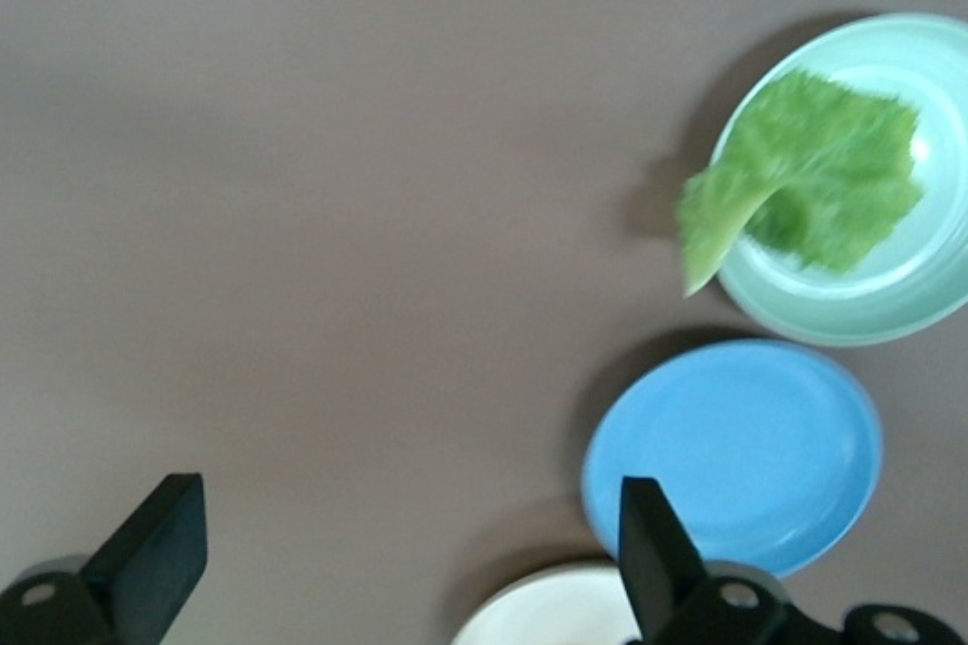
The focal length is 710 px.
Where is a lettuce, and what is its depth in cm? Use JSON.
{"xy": [816, 177], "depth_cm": 41.3}
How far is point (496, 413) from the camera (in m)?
0.49
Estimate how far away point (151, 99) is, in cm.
42.8
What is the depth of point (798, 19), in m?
0.41
